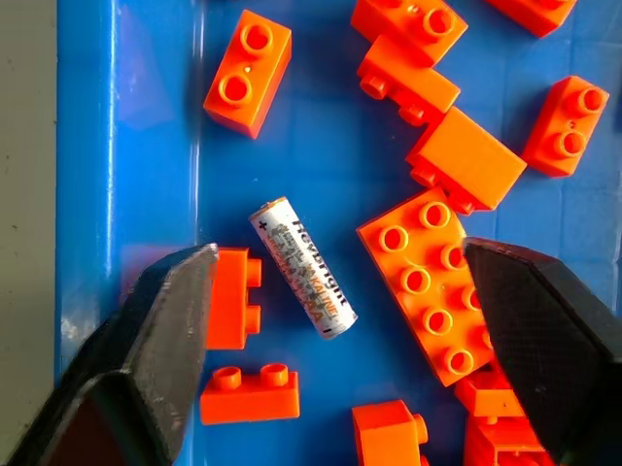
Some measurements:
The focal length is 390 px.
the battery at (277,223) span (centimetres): 4.8
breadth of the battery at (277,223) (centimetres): 1.3
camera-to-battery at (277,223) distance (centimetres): 12.1
